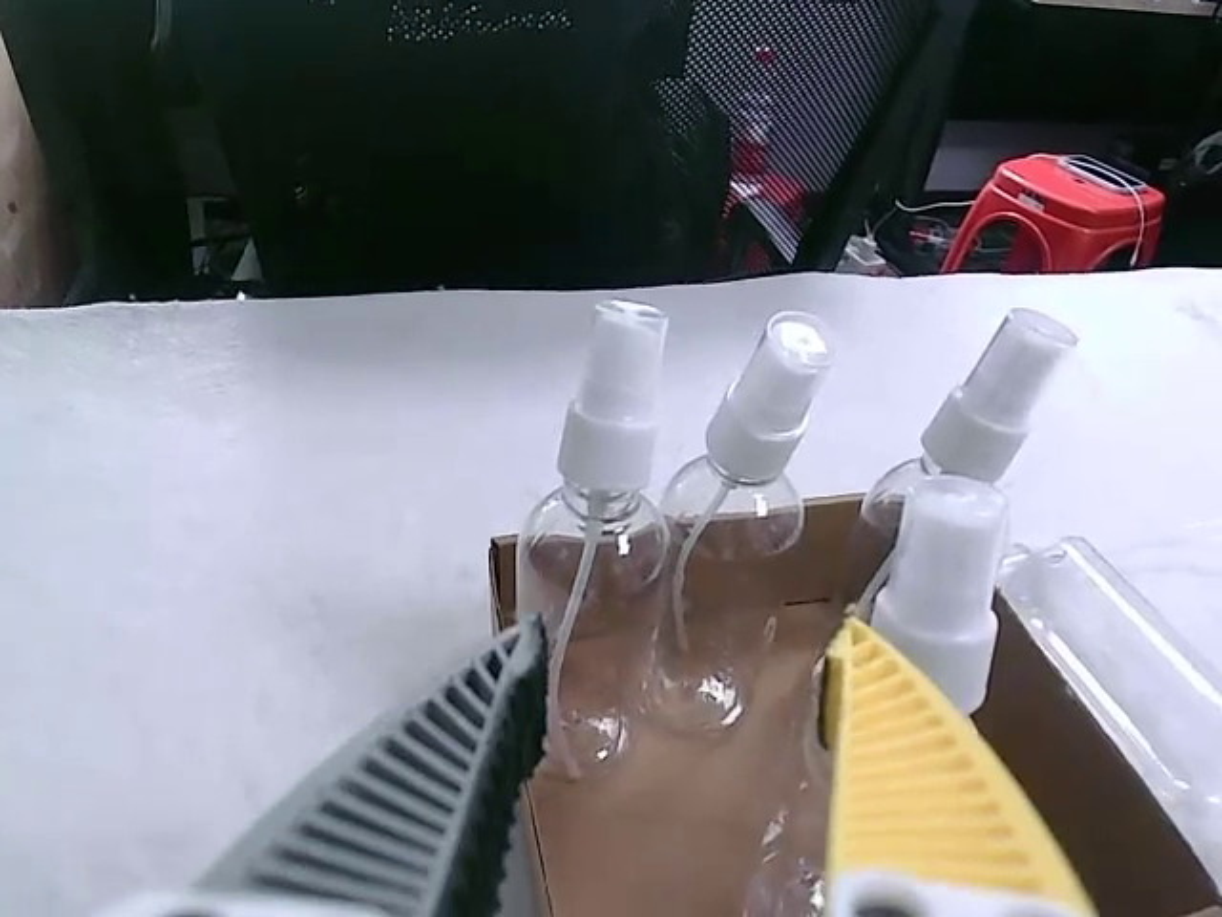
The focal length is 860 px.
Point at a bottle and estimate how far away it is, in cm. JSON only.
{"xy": [596, 539], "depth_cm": 22.0}
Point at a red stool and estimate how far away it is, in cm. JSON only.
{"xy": [1079, 211], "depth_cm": 153.6}
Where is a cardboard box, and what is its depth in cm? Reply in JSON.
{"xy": [655, 839], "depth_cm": 26.8}
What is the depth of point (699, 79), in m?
0.538
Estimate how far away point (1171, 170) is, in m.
1.550
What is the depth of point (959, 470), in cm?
22.6
